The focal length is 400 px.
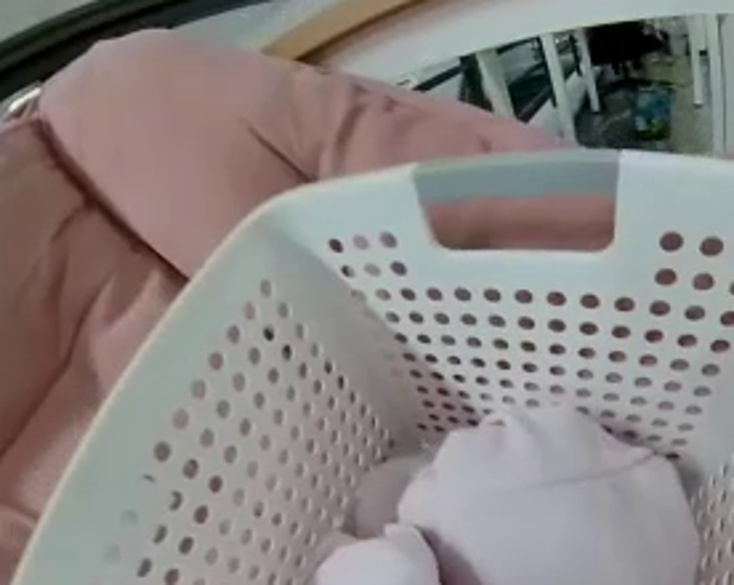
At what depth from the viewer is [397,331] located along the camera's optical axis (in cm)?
22.7

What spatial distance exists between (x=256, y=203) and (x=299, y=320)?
0.113 meters

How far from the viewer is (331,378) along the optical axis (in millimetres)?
233

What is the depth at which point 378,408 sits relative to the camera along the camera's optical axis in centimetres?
26.3

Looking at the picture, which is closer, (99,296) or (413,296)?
(413,296)

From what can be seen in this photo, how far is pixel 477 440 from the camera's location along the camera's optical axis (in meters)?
0.157

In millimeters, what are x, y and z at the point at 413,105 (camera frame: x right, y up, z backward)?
(28, 124, -274)

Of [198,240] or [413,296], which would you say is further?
[198,240]

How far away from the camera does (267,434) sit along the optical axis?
0.624ft

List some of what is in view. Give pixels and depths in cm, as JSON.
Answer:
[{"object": "basket", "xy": [517, 187], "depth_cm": 15.0}]

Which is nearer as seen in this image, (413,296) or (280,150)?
(413,296)

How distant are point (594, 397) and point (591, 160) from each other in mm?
120

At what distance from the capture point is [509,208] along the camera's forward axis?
170 millimetres

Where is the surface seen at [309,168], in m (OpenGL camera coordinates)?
(-0.039, 0.085, -0.291)

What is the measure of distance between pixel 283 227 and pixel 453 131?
0.123 m

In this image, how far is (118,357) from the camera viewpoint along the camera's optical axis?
26.6 cm

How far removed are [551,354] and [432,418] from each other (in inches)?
4.49

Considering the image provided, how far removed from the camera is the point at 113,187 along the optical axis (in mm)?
312
